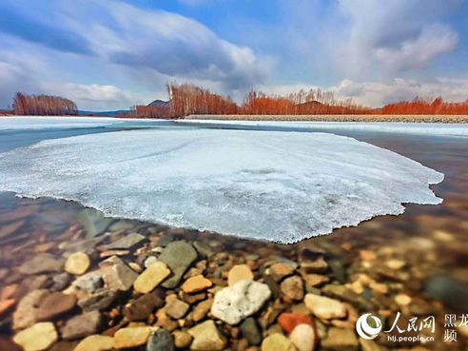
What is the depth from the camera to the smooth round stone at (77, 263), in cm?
111.9
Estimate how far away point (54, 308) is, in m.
0.884
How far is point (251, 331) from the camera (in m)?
0.805
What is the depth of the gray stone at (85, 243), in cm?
126.6
